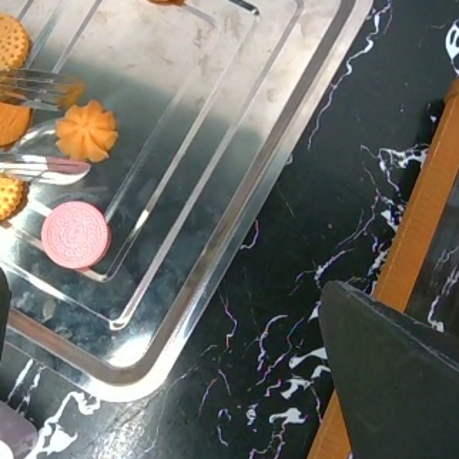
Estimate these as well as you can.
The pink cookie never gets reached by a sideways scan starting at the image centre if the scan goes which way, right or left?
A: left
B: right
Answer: B: right
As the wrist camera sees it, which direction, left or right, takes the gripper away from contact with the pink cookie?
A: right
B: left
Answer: A: right
